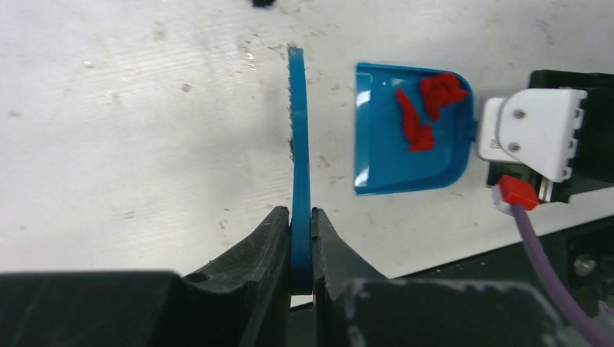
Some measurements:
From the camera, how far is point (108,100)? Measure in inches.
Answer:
11.4
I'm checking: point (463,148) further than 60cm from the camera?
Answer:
nope
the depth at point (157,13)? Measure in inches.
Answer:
11.2
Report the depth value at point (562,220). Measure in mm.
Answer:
408
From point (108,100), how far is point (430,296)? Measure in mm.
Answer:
324
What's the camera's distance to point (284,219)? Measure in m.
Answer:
0.125
